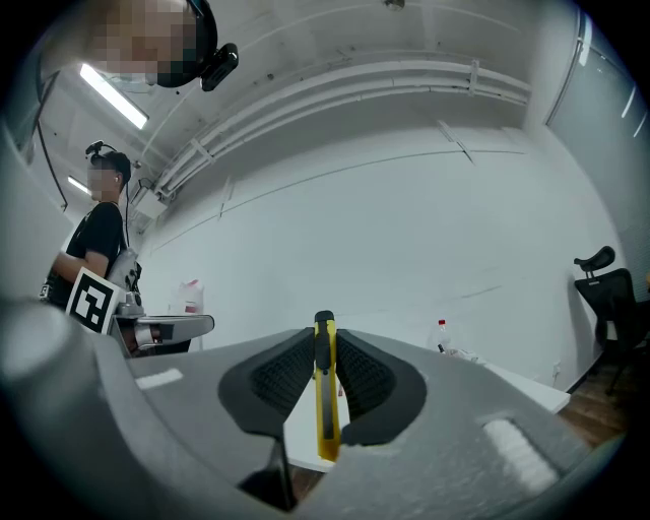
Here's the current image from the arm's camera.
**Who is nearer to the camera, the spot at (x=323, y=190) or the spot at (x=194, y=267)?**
spot at (x=323, y=190)

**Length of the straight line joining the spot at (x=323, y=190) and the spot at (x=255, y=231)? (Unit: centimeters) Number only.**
63.8

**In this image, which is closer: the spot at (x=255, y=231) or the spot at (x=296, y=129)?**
spot at (x=255, y=231)

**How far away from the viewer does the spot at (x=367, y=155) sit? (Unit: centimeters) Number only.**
108.9

